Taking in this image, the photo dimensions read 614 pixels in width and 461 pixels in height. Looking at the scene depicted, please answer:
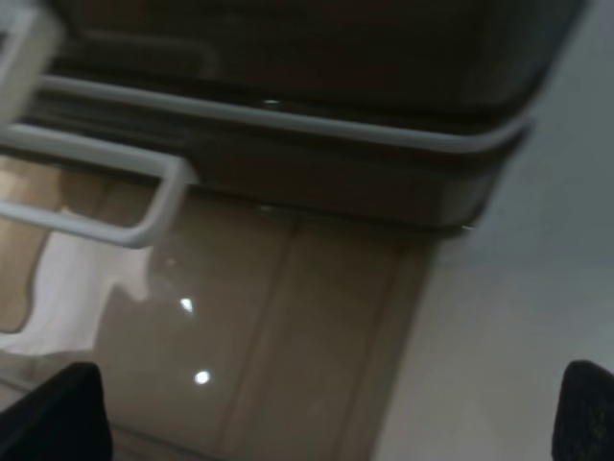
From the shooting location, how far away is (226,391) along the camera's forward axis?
35.1 cm

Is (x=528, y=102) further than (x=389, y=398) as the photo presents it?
No

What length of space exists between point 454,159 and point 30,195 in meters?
0.308

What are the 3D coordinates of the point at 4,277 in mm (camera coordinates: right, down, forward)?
(-200, 30, 388)

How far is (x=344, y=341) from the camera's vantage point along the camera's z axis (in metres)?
0.346

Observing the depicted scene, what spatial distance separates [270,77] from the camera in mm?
189

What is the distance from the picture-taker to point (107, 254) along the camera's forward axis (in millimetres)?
380

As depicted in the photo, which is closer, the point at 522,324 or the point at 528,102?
the point at 528,102

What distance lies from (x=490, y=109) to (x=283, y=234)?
8.08 inches

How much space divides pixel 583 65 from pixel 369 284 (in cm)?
18.6

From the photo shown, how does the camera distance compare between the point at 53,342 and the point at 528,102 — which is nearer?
the point at 528,102

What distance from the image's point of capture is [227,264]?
36.5 cm

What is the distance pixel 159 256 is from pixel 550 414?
247 millimetres

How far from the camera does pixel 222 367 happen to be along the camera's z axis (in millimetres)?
354

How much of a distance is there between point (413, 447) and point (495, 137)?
0.212m

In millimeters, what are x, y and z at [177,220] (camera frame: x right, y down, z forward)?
(-85, -7, 376)

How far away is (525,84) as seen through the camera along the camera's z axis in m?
0.167

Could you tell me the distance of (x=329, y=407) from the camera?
34.1 cm

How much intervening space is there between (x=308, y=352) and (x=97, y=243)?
156mm

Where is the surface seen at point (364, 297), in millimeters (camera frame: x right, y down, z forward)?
(33, 39, 349)

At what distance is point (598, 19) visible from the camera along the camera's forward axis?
36.3 centimetres
